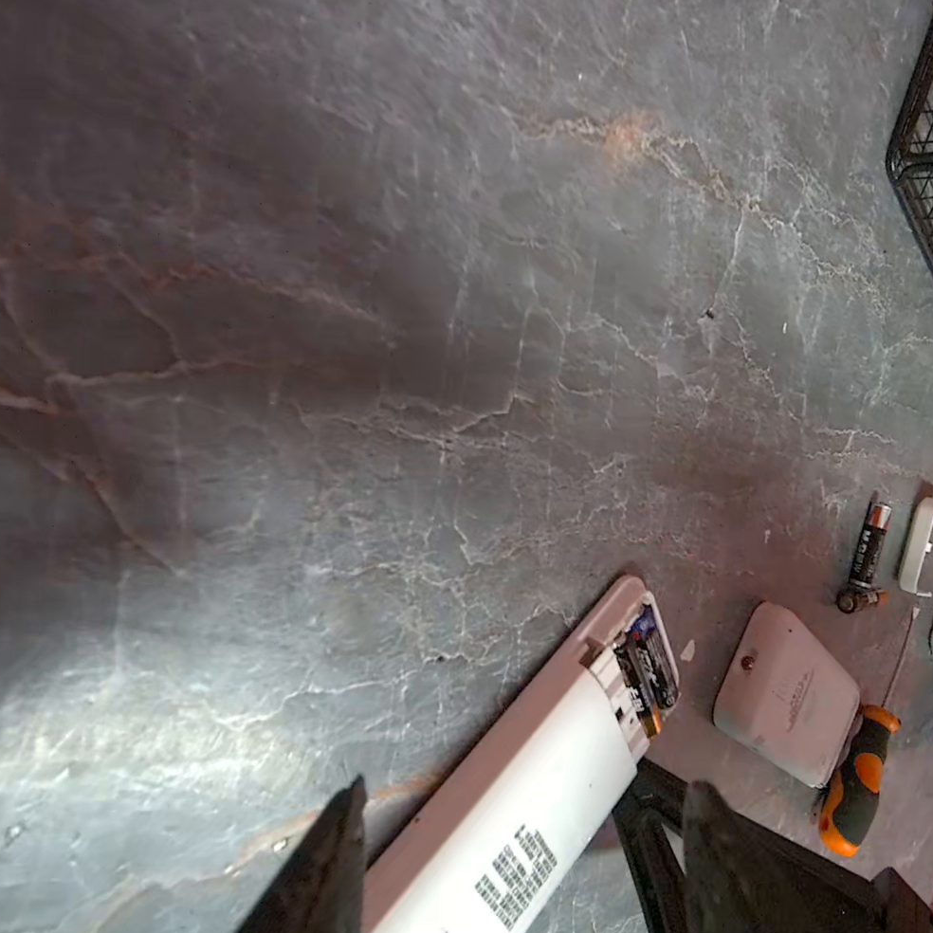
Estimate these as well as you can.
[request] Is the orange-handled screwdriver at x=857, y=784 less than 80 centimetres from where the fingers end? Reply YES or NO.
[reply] YES
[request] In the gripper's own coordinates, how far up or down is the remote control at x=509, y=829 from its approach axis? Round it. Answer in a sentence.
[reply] It's 7 centimetres down.
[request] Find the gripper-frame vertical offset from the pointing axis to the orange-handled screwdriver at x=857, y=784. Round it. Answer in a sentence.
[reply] The gripper should go 23 centimetres down.
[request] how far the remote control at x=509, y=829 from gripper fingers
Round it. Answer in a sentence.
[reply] It measures 8 centimetres.
